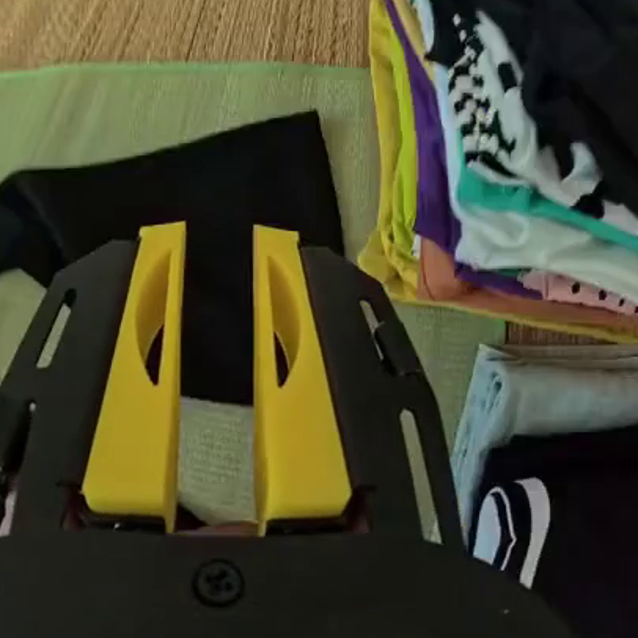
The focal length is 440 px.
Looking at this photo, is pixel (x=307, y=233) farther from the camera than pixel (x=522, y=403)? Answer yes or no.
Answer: yes
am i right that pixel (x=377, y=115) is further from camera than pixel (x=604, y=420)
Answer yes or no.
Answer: yes
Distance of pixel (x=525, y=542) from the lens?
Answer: 21.3 cm
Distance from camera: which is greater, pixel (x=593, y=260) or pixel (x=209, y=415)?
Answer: pixel (x=209, y=415)
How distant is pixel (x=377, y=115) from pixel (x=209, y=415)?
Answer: 31.6 cm
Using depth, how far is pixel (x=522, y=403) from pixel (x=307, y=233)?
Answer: 21.6 cm
